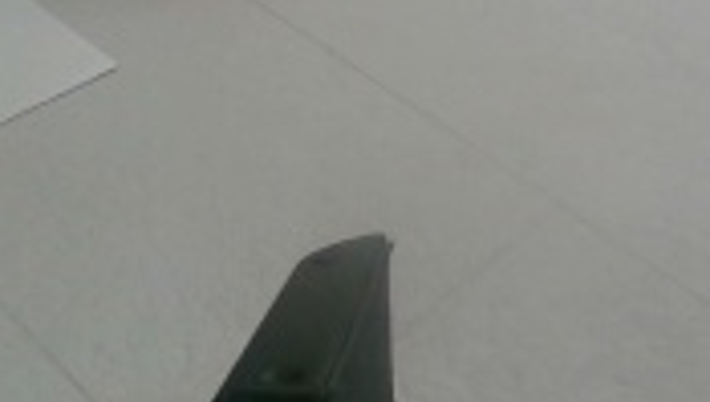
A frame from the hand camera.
true distance the spot at pixel (330,286) to the spot at pixel (367,111) ... 0.117 m
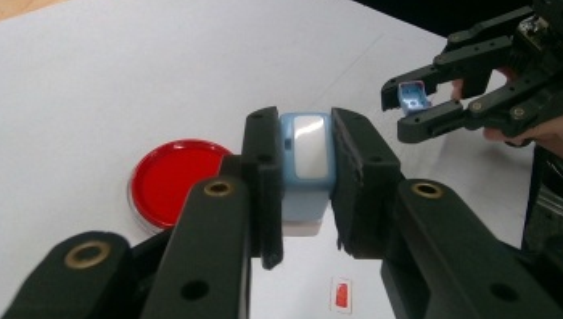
true distance the spot at pixel (58,187) to the spot at pixel (184,29) ... 0.221 m
